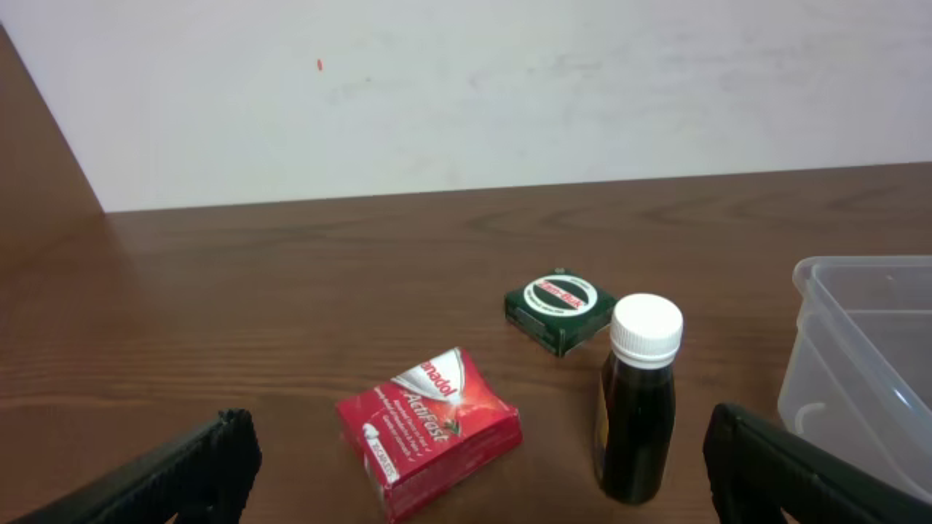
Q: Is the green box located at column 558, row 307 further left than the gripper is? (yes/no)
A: No.
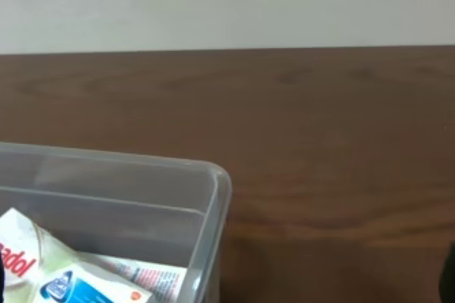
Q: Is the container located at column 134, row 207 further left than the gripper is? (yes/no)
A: Yes.
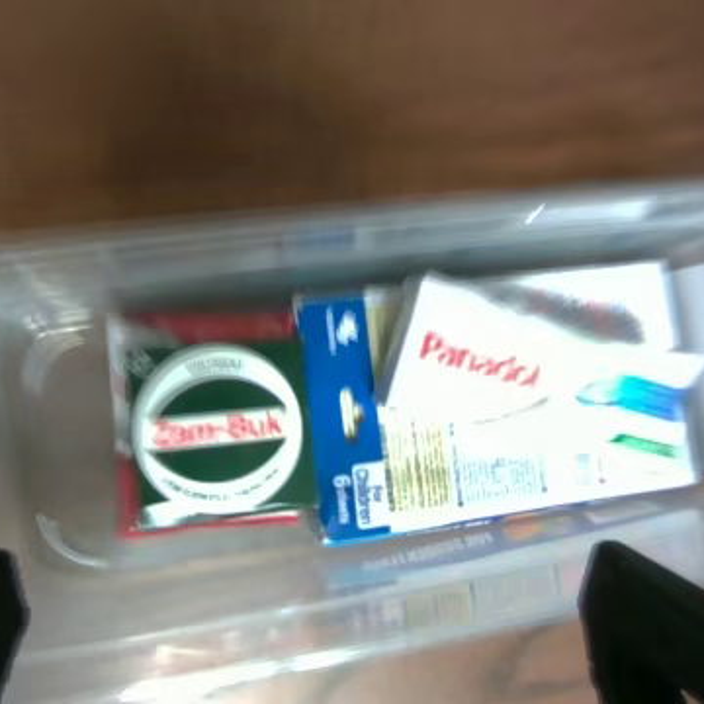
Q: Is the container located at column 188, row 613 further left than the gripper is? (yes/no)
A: Yes.
